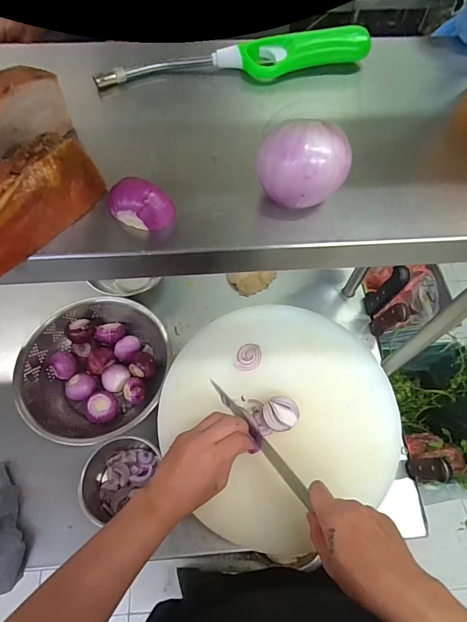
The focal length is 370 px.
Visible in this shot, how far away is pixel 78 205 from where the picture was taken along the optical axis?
9.90 inches

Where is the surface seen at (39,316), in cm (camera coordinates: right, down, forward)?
(-39.3, 1.2, 74.8)

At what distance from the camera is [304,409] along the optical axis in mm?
558

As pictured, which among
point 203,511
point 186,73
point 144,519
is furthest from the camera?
point 203,511

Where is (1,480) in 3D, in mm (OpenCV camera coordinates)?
(-370, 270, 588)

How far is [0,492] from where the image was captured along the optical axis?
0.574 metres

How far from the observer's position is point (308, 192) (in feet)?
0.754

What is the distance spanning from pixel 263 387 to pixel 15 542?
1.412 feet

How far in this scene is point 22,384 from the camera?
609 millimetres

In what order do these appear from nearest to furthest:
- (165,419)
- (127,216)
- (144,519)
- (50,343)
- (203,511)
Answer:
(127,216), (144,519), (203,511), (165,419), (50,343)

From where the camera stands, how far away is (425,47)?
0.393m

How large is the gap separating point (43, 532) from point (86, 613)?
27.4 centimetres

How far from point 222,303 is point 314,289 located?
0.202m

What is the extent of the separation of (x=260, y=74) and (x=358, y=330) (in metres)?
0.546

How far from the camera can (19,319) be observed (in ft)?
2.404

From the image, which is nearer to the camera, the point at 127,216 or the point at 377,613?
the point at 127,216

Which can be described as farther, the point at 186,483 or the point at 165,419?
the point at 165,419

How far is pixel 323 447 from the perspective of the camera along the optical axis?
534 millimetres

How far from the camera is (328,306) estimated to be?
0.782m

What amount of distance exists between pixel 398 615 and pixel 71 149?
18.69 inches

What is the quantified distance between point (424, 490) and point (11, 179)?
3.062 ft

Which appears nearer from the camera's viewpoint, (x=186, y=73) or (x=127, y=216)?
(x=127, y=216)

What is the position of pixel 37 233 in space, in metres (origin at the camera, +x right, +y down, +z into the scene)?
(-0.127, -0.050, 0.240)
